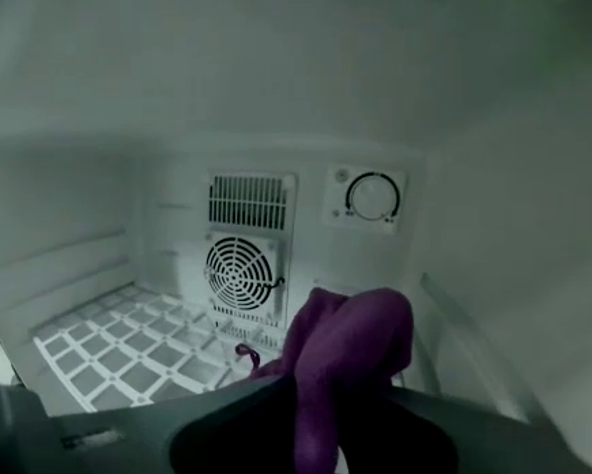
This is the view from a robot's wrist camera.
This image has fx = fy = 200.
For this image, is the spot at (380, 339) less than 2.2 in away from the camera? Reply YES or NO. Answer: NO.
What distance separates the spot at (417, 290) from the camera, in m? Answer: 0.132 m.
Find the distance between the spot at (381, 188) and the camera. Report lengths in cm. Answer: 14.5 cm.
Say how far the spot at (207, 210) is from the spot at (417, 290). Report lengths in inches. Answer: 7.9 in.
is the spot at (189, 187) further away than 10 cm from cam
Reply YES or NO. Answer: YES.
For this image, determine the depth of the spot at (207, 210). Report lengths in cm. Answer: 20.1 cm.
